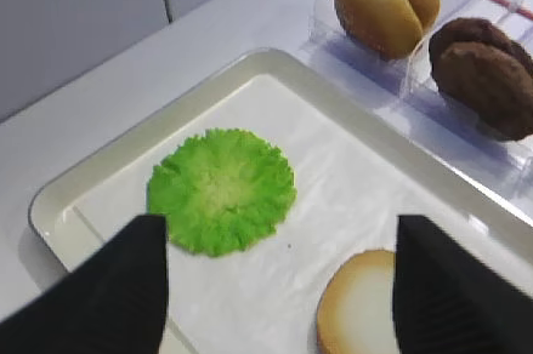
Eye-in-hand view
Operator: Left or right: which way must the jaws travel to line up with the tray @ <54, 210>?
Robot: Left
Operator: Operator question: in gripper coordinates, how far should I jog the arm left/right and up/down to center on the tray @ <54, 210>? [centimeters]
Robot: Left: 17.1 cm, down: 16.3 cm
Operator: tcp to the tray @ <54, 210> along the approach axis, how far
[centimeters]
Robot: About 30.1 cm
